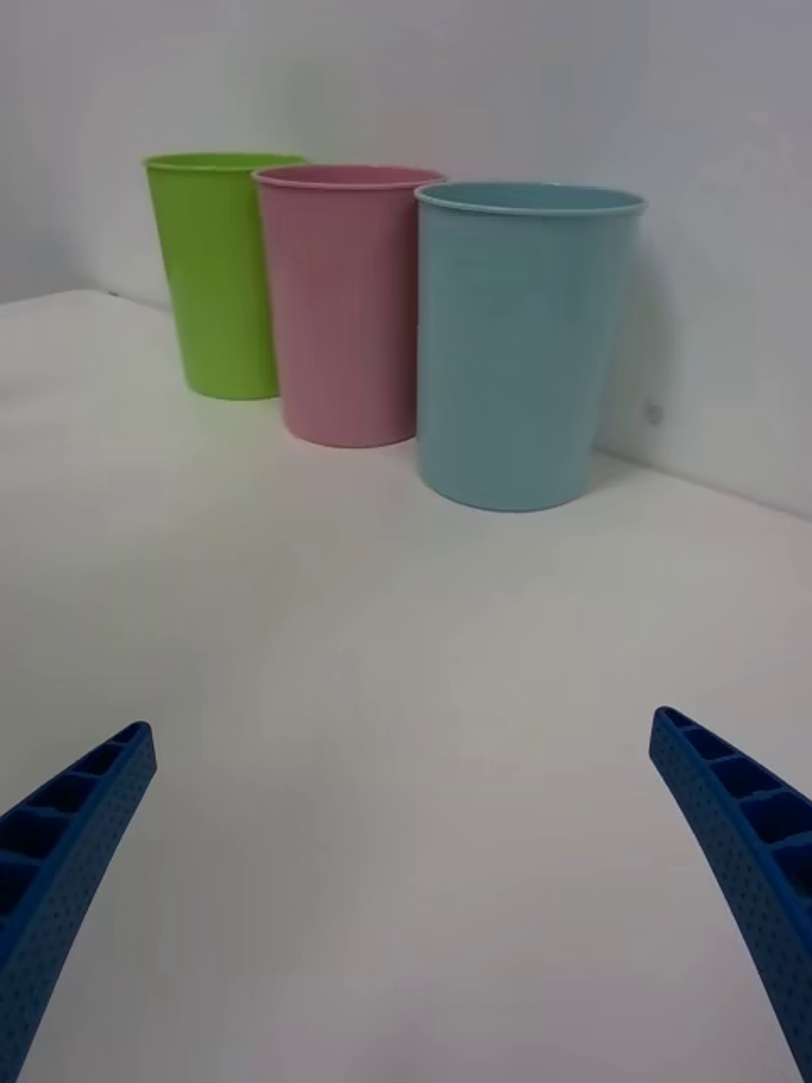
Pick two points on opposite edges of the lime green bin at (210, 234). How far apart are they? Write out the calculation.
Physical size ≈ 26.6 cm
Opposite edges: (224, 153), (224, 398)
Size in pixels = 398 − 153 = 245 px
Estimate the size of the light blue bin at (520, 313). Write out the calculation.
Physical size ≈ 26.6 cm
Opposite edges: (518, 510), (531, 182)
Size in pixels = √((531 − 518)² + (510 − 182)²) = 328 px
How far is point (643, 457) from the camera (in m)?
0.605
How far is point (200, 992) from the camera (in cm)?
24.5
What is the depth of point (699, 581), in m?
0.460
